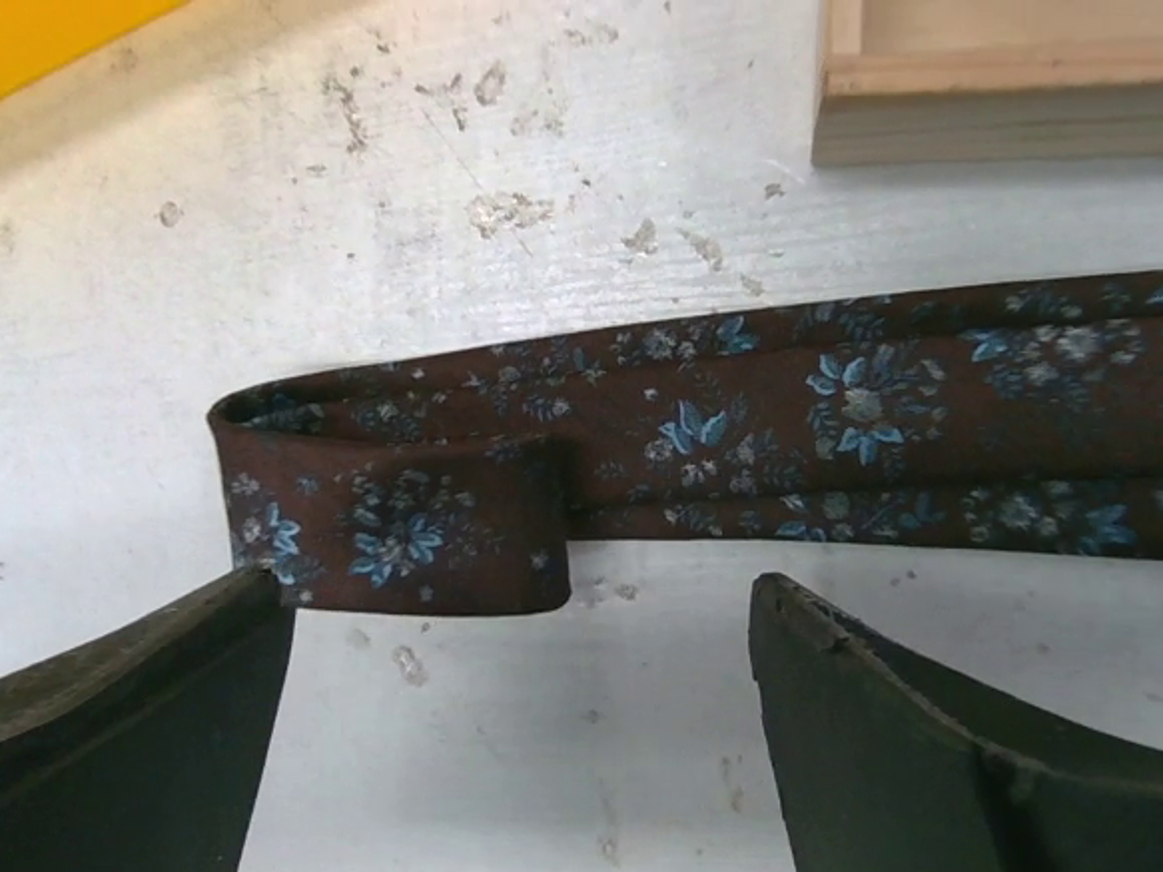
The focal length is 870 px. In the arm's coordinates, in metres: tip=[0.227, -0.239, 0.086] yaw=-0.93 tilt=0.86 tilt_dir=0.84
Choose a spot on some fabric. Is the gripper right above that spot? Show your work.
Fabric: at (1142, 414)
Where the gripper would land: (564, 557)
Gap right in the image ~ 0.118 m
Gap up in the image ~ 0.032 m
Image right, in the arm's axes = (cos(yaw), sin(yaw)) = (cos(-0.93), sin(-0.93)) = (0.598, -0.802)
Image up, in the arm's axes = (-sin(yaw), cos(yaw)) = (0.802, 0.598)
Move = gap right * image right + gap up * image up = 0.118 * (0.598, -0.802) + 0.032 * (0.802, 0.598) = (0.096, -0.075) m
Goal = tip + move = (0.227, -0.239) + (0.096, -0.075) = (0.323, -0.314) m
Length of the move = sqrt(0.096**2 + (-0.075)**2) = 0.122 m
Lined up (within 0.02 m)? 0.122 >= 0.02, so no
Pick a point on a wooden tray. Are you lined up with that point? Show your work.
Wooden tray: at (960, 78)
Where the gripper would land: (564, 557)
Gap right in the image ~ 0.074 m
Gap up in the image ~ 0.088 m
Image right, in the arm's axes = (cos(yaw), sin(yaw)) = (cos(-0.93), sin(-0.93)) = (0.598, -0.802)
Image up, in the arm's axes = (-sin(yaw), cos(yaw)) = (0.802, 0.598)
Move = gap right * image right + gap up * image up = 0.074 * (0.598, -0.802) + 0.088 * (0.802, 0.598) = (0.115, -0.007) m
Goal = tip + move = (0.227, -0.239) + (0.115, -0.007) = (0.342, -0.246) m
Length of the move = sqrt(0.115**2 + (-0.007)**2) = 0.115 m
Lined up (within 0.02 m)? 0.115 >= 0.02, so no
